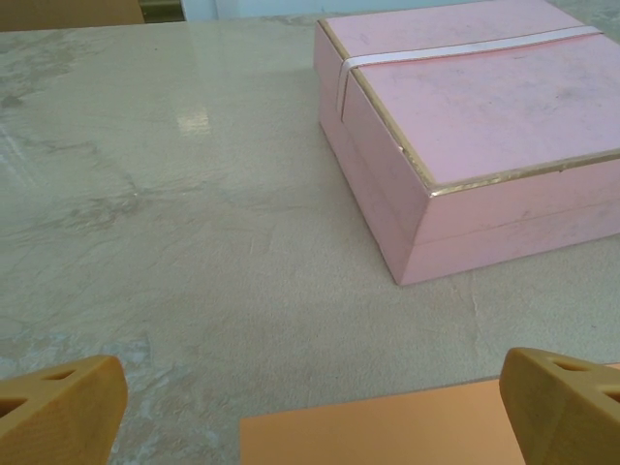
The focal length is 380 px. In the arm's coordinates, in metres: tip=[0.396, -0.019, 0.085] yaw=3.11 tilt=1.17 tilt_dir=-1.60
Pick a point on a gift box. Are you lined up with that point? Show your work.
Gift box: at (484, 126)
Going straight down, the gripper lands at: (309, 434)
Error right in the picture ≈ 0.073 m
Error up in the picture ≈ 0.100 m
Picture right, in the arm's axes = (cos(yaw), sin(yaw)) = (cos(3.11), sin(3.11)) = (-1.000, 0.032)
Picture up, in the arm's axes = (-sin(yaw), cos(yaw)) = (-0.032, -1.000)
Move = error right × picture right + error up × picture up = 0.073 × (-1.000, 0.032) + 0.100 × (-0.032, -1.000) = (-0.076, -0.098) m
Target = tip + move = (0.396, -0.019) + (-0.076, -0.098) = (0.320, -0.117) m
Length of the move = √((-0.076)² + (-0.098)²) = 0.124 m
Lined up (within 0.02 m)? 0.124 ≥ 0.02, so no
